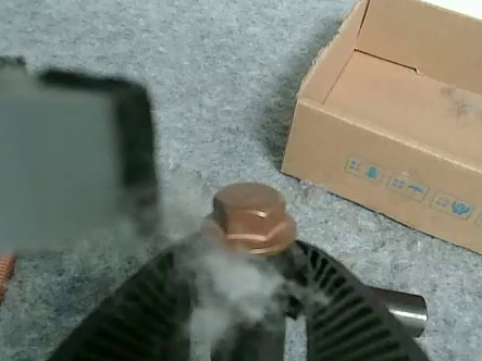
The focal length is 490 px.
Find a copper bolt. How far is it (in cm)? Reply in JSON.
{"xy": [251, 218], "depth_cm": 9.8}
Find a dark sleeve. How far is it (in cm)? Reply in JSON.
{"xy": [248, 348], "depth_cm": 10.7}
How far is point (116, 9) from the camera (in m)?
0.364
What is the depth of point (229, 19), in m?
0.382
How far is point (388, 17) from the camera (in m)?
0.349
